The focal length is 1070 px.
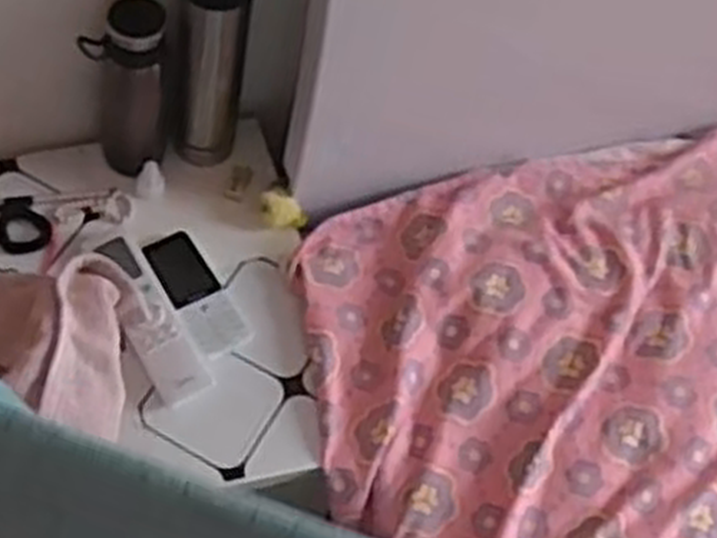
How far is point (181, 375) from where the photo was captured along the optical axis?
94.0cm

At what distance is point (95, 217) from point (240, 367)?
0.21 metres

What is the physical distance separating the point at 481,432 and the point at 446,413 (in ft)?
0.11

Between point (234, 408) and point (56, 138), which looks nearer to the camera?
point (234, 408)

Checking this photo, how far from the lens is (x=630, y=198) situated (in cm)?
112.3

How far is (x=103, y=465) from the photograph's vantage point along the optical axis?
0.44 m

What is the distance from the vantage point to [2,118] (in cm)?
99.1

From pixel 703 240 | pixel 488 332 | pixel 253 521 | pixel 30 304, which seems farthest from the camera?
pixel 703 240

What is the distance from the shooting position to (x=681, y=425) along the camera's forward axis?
38.97 inches

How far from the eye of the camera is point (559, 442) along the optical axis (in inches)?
37.92

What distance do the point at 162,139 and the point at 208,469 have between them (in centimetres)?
33.9

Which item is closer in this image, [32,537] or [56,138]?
[32,537]

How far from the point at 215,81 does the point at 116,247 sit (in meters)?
0.18

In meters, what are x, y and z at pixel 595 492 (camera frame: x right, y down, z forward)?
(0.195, 0.189, 0.945)

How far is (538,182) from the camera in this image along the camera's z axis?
3.660 ft

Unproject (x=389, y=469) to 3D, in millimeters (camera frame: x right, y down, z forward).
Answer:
(25, 173, 937)

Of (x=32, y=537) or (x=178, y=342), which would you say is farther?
(x=178, y=342)

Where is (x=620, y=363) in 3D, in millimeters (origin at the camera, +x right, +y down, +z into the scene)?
(228, 86, 1012)

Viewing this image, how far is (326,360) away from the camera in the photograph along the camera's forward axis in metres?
0.96

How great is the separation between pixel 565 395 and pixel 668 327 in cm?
12.5

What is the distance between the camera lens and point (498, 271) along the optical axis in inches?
40.57

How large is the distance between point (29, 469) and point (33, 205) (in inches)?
23.51

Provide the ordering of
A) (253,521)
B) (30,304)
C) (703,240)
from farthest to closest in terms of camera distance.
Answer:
(703,240) > (30,304) > (253,521)
